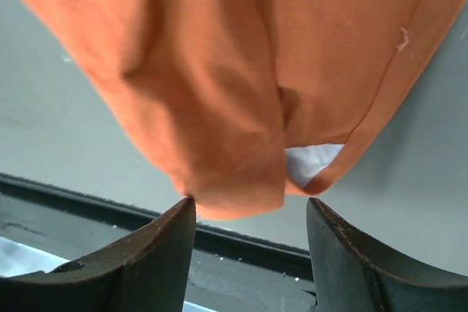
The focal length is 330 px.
### Distance of the orange cloth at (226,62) from the gripper fingertips? Round it.
7 centimetres

